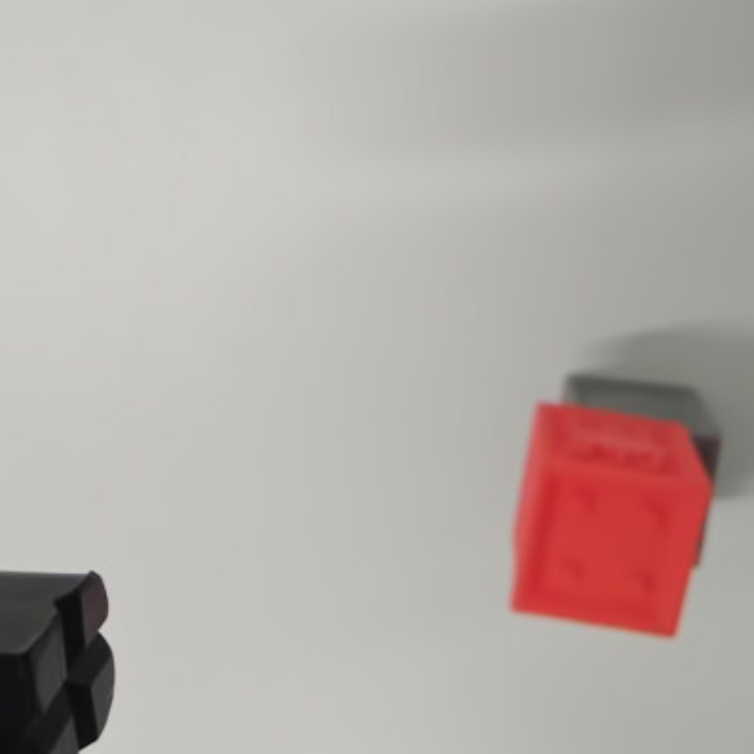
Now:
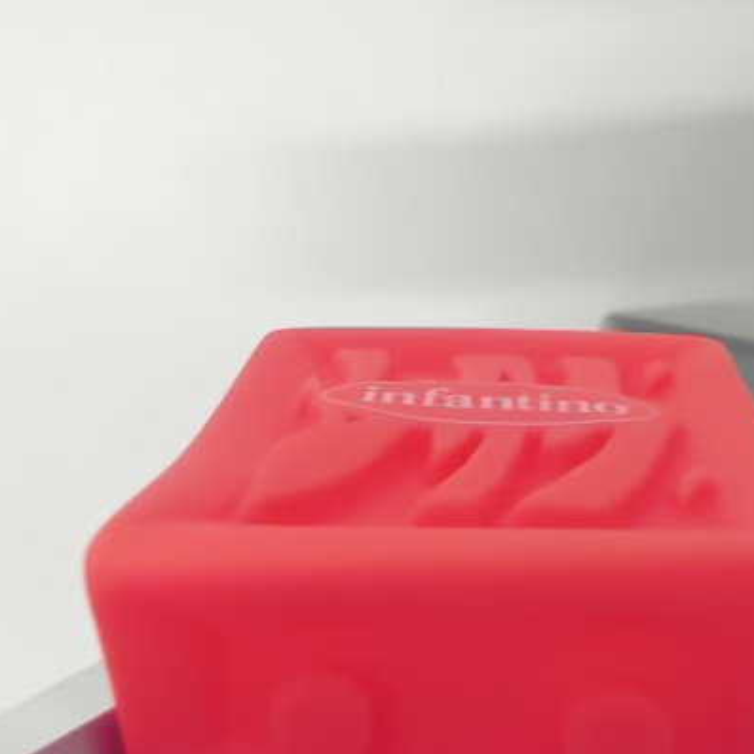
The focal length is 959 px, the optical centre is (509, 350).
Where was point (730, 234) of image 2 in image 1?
[645, 315]
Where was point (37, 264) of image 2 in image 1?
[170, 376]
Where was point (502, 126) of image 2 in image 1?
[481, 257]
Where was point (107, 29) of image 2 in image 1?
[210, 218]
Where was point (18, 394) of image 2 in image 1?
[161, 465]
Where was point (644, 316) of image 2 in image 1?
[592, 375]
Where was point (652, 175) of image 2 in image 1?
[587, 280]
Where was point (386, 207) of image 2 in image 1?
[407, 317]
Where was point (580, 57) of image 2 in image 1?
[530, 208]
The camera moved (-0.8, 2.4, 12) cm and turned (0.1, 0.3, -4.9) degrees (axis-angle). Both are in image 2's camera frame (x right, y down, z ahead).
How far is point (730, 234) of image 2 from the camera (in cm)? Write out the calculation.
Match in image 1: (645, 315)
Lens distortion: small
Without the rotation = (645, 315) rotated by (-0.1, -0.3, 4.9) degrees = (642, 328)
Shift in y = 328 - 234 = 94 px
Pixels from centre = 328 - 350 = -22 px
Depth = (focal length × move down - pixels from centre × move ahead) / shift = (959 × 2.4 - (-22) × 12) / 94 = (2301.6 - (-264)) / 94 = 2565.6 / 94 = 27.3 cm
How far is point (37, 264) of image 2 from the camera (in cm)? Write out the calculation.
Match in image 1: (170, 376)
Lens distortion: small
Without the rotation = (170, 376) rotated by (-0.1, -0.3, 4.9) degrees = (163, 348)
Shift in x = 163 - 37 = 126 px
Pixels from centre = 163 - 509 = -346 px
Depth = (focal length × move right - pixels from centre × move ahead) / shift = (959 × (-0.8) - (-346) × 12) / 126 = (-767.2 - (-4152)) / 126 = 3384.8 / 126 = 26.9 cm
